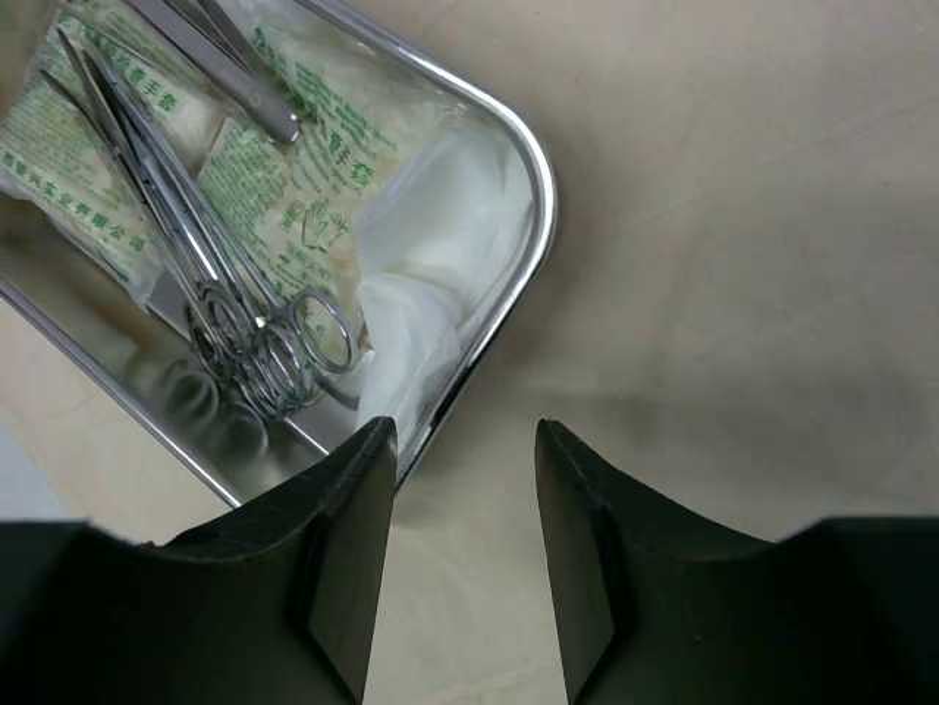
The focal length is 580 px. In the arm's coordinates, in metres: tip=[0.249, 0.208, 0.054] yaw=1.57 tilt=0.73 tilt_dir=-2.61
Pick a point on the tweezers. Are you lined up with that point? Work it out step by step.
Tweezers: pixel (200, 30)
Going straight down, the gripper lands at: (514, 375)
Offset right in the picture ≈ -0.117 m
Offset up in the picture ≈ 0.114 m
Picture right, in the arm's axes = (cos(yaw), sin(yaw)) = (cos(1.57), sin(1.57)) = (0.001, 1.000)
Picture up, in the arm's axes = (-sin(yaw), cos(yaw)) = (-1.000, 0.001)
Move = offset right * picture right + offset up * picture up = -0.117 * (0.001, 1.000) + 0.114 * (-1.000, 0.001) = (-0.114, -0.117) m
New position = tip + move = (0.249, 0.208) + (-0.114, -0.117) = (0.135, 0.091) m
Length of the move = sqrt((-0.114)^2 + (-0.117)^2) = 0.163 m
Lined up (within 0.02 m)? 0.163 >= 0.02, so no
